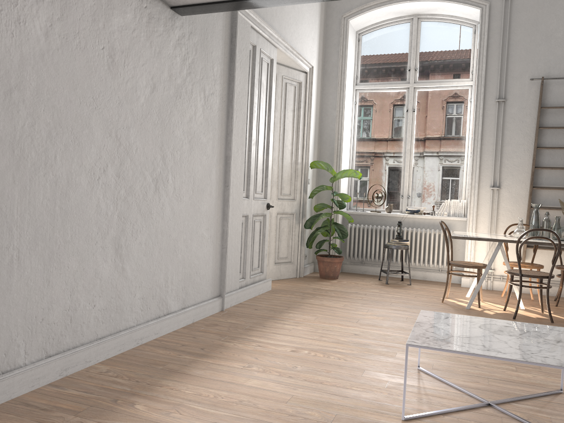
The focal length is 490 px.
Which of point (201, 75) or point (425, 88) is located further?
point (425, 88)

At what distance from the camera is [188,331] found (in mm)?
3859

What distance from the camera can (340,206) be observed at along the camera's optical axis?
21.7 ft

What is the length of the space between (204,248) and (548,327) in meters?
2.69

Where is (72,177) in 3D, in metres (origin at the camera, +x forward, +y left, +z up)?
(2.83, 1.21, 0.22)

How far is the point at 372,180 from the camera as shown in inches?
299

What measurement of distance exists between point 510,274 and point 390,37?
4192 mm

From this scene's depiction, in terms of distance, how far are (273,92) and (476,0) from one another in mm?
3191

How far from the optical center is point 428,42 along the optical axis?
7.26 m

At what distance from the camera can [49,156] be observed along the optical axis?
2659 mm

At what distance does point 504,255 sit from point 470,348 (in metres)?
3.40

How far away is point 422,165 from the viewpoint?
7323 millimetres

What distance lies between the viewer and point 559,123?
6226 millimetres

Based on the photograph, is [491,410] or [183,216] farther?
[183,216]

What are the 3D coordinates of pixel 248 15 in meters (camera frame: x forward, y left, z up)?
(4.84, 0.33, 1.99)

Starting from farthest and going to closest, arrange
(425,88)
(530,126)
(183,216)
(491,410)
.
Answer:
1. (425,88)
2. (530,126)
3. (183,216)
4. (491,410)

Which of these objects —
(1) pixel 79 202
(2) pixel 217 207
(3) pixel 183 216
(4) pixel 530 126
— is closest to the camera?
(1) pixel 79 202

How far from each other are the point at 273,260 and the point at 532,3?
186 inches

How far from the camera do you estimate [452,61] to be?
7.15 m

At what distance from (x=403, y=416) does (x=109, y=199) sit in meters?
2.15

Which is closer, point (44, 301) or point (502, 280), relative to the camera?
point (44, 301)

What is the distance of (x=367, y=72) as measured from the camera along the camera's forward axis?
760 cm

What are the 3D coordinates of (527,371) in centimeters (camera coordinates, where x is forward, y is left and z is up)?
(330, -166, -105)
